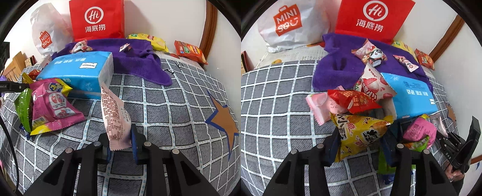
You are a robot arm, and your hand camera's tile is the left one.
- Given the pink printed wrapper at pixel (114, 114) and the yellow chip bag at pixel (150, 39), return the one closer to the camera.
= pink printed wrapper
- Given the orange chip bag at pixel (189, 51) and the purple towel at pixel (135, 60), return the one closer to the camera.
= purple towel
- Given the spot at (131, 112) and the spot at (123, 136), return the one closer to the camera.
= spot at (123, 136)
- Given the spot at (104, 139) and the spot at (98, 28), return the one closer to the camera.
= spot at (104, 139)
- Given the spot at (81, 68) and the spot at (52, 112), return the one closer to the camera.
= spot at (52, 112)
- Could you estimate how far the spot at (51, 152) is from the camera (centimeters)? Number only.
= 9.1
